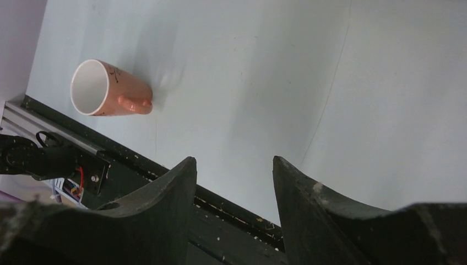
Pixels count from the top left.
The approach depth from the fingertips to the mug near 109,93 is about 168 millimeters.
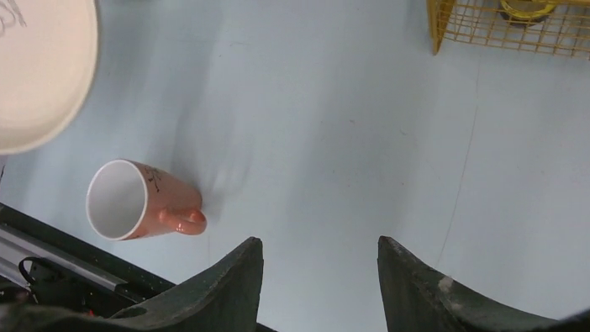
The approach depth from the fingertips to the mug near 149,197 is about 143 millimeters.
